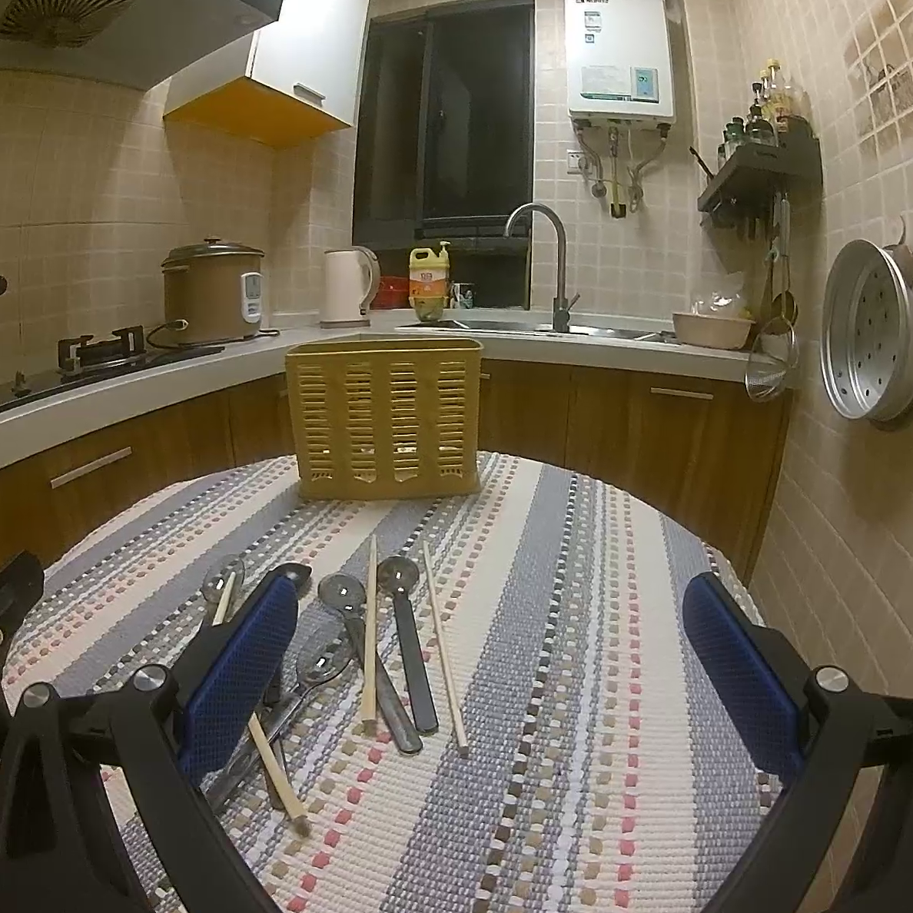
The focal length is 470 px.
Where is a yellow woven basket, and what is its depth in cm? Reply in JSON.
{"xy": [383, 413], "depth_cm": 43.2}
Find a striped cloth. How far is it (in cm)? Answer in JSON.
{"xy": [605, 798], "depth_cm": 17.2}
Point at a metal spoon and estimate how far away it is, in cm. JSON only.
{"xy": [396, 573], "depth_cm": 34.4}
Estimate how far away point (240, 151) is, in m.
1.191
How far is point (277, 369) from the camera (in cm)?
82.5
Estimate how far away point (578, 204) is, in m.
1.432
